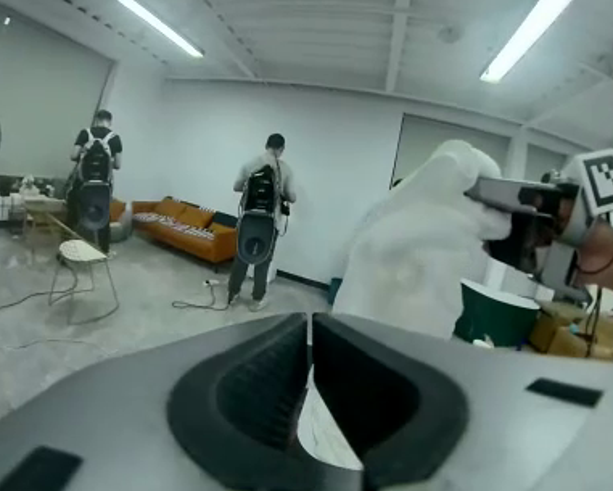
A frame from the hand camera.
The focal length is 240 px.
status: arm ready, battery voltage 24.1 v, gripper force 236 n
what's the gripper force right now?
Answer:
236 n
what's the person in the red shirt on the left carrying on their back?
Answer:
the shirt's actually black, and they've got a backpack-like rig on.
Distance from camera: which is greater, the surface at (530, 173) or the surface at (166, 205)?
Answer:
The surface at (166, 205)
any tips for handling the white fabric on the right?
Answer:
pinch it firmly by a bunched-up part and lift it slowly so it doesn't slip or snag.
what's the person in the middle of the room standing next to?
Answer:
they're standing next to the end of a long couch by the wall.
